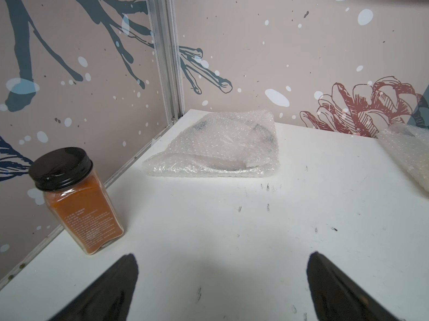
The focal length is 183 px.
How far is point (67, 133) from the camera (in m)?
0.28
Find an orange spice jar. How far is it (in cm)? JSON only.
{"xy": [74, 197], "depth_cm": 16.4}
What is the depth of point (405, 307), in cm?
17.2
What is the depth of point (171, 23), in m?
0.42
